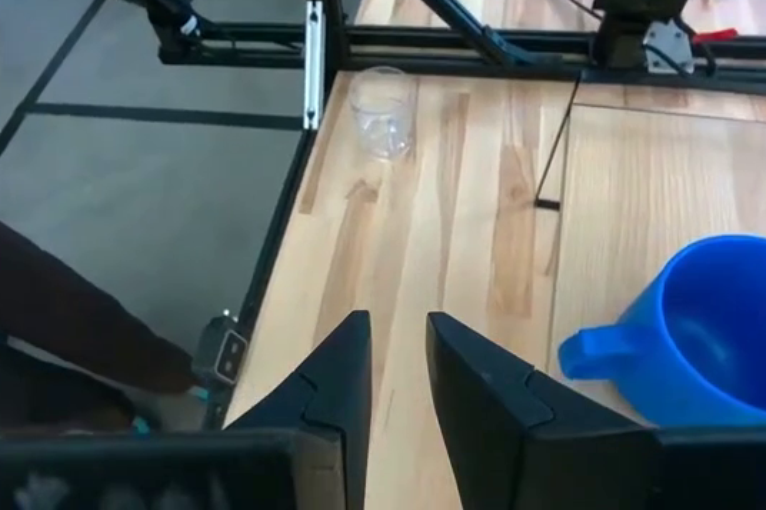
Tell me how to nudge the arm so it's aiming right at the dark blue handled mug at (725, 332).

Right 199 mm, down 81 mm.

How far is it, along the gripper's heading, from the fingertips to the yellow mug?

No yellow mug visible.

